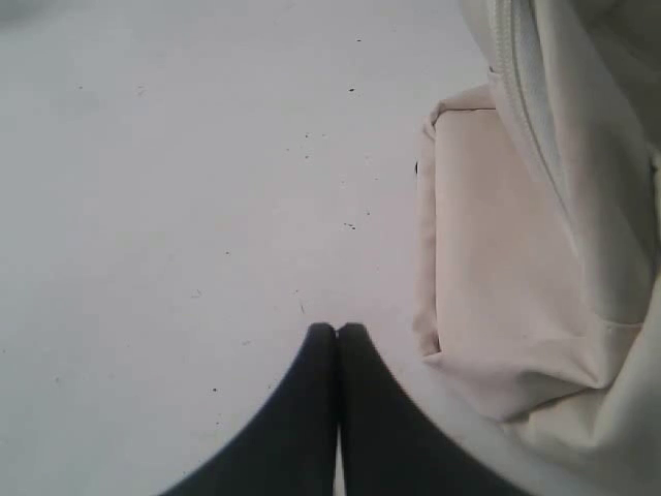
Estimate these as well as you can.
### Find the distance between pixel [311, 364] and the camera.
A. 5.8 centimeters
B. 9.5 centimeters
B

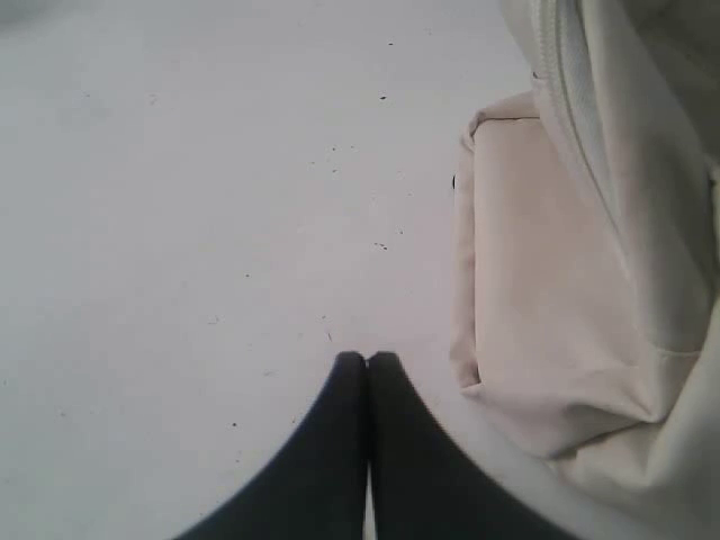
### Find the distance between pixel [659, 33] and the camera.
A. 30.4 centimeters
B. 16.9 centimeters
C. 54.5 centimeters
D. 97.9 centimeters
B

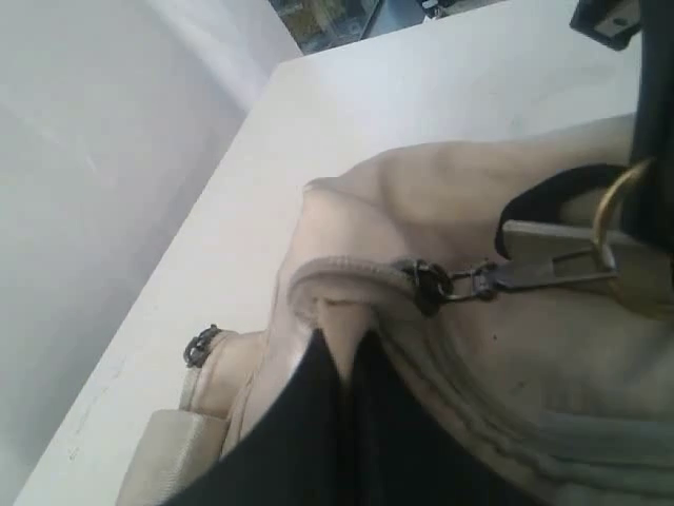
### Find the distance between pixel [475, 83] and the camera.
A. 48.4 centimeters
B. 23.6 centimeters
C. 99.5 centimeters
A

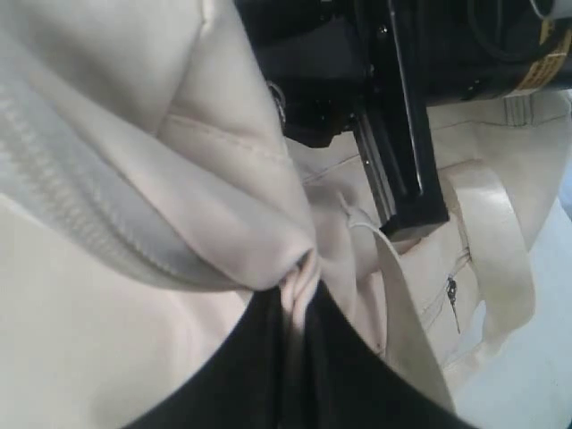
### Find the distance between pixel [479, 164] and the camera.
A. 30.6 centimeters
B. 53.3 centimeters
A

